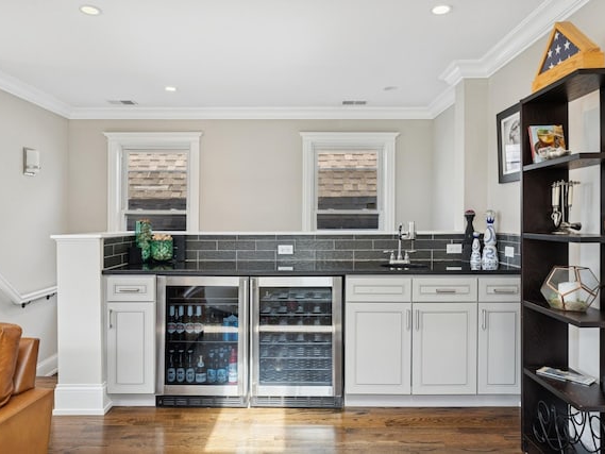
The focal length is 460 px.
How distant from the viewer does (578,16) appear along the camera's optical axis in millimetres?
2550

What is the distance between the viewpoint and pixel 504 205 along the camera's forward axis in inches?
136

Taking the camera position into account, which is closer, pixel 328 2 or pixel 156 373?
pixel 328 2

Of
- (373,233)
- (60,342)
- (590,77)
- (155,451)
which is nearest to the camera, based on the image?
(590,77)

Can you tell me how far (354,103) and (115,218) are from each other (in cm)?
294

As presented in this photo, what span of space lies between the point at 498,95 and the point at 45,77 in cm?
373

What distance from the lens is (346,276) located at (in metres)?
3.10

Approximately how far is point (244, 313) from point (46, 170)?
2.87m

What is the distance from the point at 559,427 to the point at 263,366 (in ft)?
5.92

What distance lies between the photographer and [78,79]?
393cm

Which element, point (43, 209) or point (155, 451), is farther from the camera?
point (43, 209)

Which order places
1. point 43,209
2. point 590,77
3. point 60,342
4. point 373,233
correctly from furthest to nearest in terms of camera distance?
point 43,209 > point 373,233 > point 60,342 > point 590,77

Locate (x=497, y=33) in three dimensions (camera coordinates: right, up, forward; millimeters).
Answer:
(1295, 1289, 3066)

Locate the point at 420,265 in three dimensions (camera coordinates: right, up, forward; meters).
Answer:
(0.94, -0.31, 3.65)

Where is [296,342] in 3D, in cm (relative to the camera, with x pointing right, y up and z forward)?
(-5, -81, 320)

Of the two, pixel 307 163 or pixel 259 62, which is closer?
pixel 259 62

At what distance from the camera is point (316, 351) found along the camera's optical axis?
10.5 feet

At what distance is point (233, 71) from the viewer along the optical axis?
149 inches

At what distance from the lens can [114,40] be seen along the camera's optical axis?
3.10 m

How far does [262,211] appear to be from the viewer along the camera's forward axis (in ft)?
16.8

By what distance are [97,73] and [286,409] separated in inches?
121

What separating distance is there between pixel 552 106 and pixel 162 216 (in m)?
4.09

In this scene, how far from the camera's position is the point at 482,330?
10.2 ft
